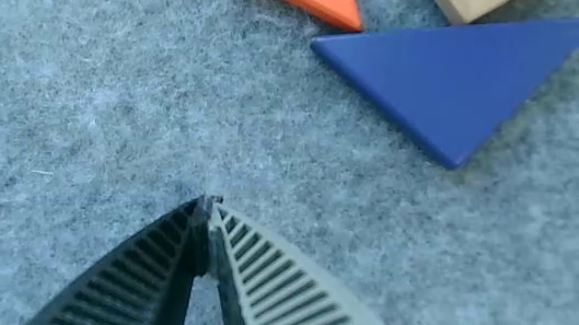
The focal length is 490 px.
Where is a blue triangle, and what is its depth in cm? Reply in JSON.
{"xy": [449, 84], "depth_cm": 12.0}
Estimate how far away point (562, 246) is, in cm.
12.1
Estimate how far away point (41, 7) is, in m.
0.15
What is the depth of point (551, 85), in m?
0.12
